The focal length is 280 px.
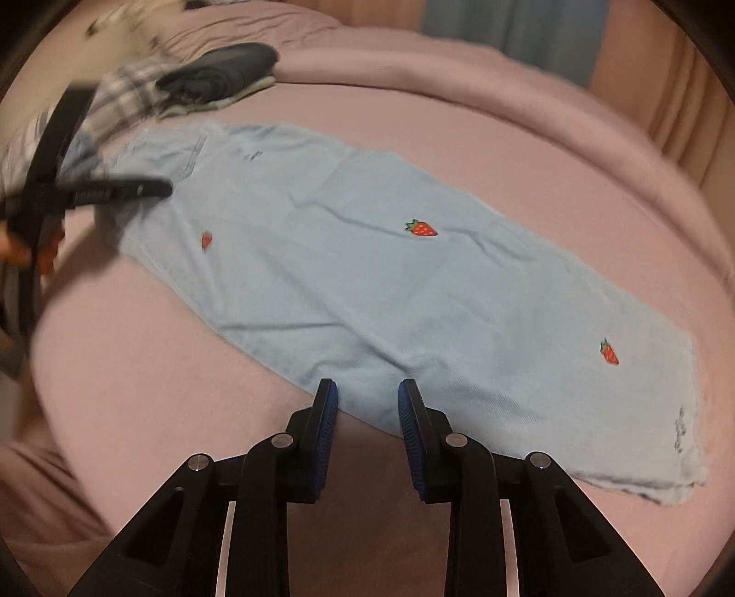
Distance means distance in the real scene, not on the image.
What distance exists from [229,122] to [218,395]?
373 mm

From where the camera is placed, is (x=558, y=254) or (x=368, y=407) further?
(x=558, y=254)

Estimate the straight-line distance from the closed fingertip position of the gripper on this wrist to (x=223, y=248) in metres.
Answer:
0.110

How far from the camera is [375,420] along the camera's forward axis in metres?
0.101

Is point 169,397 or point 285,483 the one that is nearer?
point 285,483

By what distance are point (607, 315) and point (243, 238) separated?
0.225 metres

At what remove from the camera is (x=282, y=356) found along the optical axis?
0.112 meters

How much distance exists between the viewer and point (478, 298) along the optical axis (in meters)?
0.128

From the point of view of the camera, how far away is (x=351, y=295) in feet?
0.412

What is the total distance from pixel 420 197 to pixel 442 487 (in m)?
0.159

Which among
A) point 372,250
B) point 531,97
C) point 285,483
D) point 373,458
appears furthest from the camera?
point 531,97

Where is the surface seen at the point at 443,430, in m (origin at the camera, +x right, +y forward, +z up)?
(0.024, 0.082, -0.037)

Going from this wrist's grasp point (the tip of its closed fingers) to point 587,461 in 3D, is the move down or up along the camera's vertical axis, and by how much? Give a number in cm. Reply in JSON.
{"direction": "down", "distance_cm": 3.1}

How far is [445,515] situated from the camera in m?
0.079

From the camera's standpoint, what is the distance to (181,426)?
9.1 centimetres

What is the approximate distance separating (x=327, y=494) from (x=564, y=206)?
0.904 ft

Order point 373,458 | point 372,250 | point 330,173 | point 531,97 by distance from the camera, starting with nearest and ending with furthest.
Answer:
point 373,458
point 372,250
point 330,173
point 531,97

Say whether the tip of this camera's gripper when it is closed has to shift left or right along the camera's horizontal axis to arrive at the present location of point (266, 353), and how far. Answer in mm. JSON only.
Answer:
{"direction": "left", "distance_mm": 43}

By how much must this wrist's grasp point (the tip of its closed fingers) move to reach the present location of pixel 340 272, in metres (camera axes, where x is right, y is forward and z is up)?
(-0.014, 0.005, 0.056)

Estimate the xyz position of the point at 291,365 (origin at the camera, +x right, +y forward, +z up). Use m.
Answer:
(-0.031, 0.111, -0.021)

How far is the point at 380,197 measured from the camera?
164 mm

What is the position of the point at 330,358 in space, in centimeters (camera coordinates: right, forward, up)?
(-1.5, 11.2, -1.8)

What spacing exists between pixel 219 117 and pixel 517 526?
1.696 ft

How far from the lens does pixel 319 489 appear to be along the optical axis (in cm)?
6.6

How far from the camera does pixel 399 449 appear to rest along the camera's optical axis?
9.4 cm

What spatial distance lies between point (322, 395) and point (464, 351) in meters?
0.061

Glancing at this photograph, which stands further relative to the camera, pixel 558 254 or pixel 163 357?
pixel 558 254
